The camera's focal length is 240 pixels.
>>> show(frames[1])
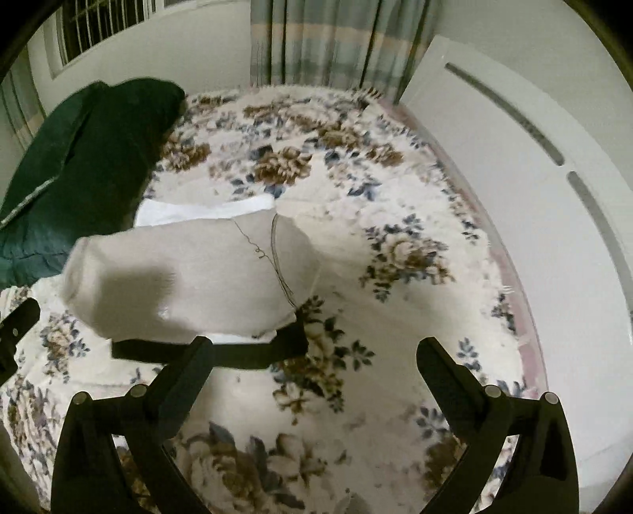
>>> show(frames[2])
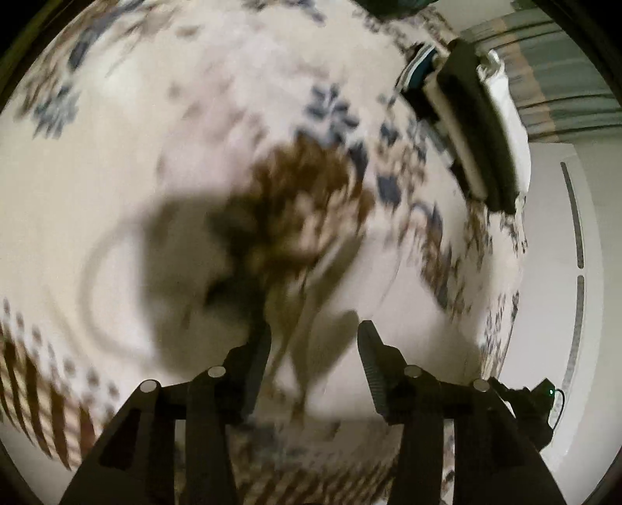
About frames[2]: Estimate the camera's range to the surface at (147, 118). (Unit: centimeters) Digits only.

12.5

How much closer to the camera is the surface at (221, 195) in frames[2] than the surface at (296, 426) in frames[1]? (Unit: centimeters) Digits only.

17.6

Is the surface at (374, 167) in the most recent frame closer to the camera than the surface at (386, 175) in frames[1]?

Yes

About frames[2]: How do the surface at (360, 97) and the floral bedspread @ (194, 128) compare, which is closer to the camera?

floral bedspread @ (194, 128)

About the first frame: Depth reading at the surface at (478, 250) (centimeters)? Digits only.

53.3

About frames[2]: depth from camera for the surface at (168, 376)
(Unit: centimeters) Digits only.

13.8

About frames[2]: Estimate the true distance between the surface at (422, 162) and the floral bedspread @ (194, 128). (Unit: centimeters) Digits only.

31.5

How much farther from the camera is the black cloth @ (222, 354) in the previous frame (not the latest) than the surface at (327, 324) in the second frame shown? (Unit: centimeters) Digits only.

7.6

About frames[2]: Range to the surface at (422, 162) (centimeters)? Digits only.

31.7

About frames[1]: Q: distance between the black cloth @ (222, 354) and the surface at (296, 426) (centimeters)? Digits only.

18.1

